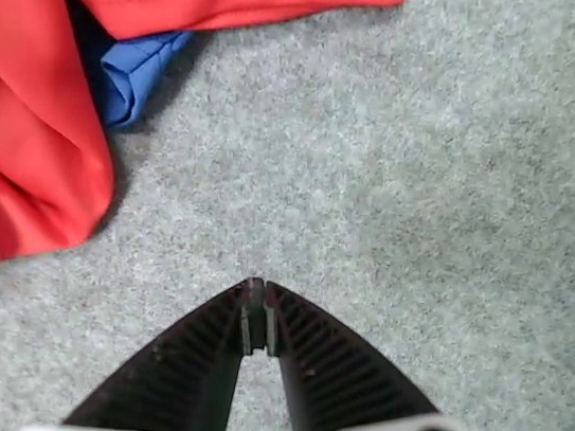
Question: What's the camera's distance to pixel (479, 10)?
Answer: About 171mm

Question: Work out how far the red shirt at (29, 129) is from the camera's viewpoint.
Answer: About 155mm

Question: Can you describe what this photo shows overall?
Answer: A black gripper with its fingertips together points in from the bottom of the view, over a speckled grey surface. At the upper left lies a bunched piece of red cloth, with a smaller folded blue piece partly tucked beneath it.

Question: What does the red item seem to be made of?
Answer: Smooth fabric

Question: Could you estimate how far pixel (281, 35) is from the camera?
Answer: About 173mm

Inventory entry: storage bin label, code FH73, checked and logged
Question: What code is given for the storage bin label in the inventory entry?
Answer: The storage bin label's code is FH73.

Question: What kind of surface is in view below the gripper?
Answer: A speckled grey, felt-like surface

